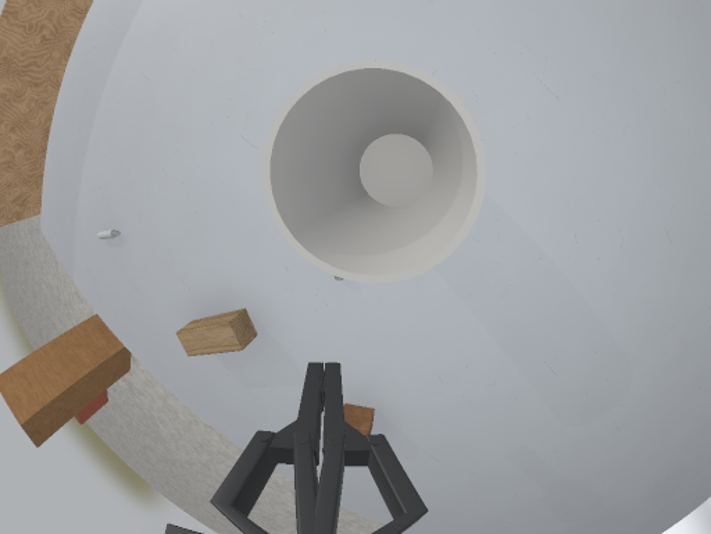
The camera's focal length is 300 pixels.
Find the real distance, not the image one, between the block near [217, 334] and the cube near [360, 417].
0.143 m

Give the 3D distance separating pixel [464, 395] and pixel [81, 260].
0.514 m

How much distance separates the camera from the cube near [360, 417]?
0.241 m

